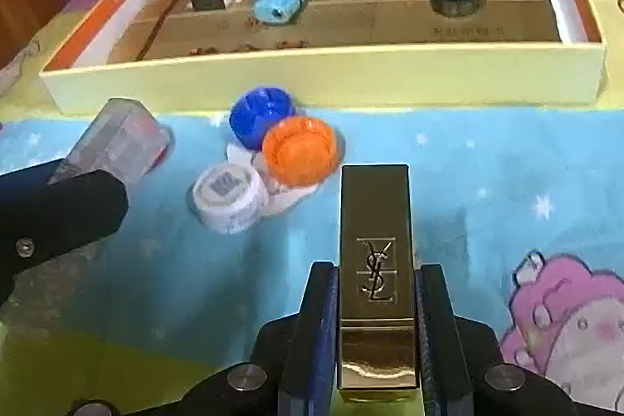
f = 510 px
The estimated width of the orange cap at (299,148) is 0.032 m.
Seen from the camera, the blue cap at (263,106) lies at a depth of 0.227 m.
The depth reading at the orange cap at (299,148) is 0.212 m.
